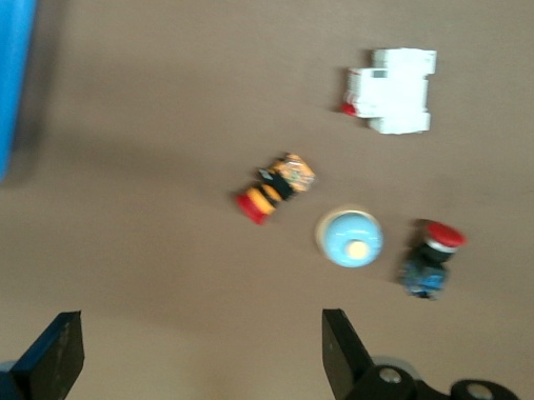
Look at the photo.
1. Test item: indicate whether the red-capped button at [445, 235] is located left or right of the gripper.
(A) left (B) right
(B)
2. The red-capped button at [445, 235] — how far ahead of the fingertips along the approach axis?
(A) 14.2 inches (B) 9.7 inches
(B)
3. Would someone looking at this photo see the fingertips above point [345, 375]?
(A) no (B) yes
(B)
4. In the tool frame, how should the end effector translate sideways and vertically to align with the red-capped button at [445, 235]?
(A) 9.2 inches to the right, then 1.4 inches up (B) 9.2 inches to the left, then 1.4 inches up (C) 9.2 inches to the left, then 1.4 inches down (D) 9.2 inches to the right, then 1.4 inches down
(D)
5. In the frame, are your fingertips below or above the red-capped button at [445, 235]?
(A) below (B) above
(A)
